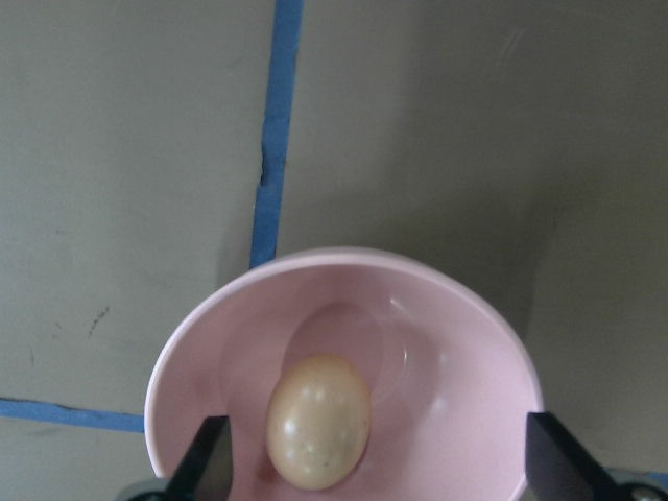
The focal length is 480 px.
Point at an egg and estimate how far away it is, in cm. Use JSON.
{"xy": [318, 421], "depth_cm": 19.3}
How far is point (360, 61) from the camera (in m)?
0.18
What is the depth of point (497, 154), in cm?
19.0
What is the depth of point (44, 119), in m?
0.19
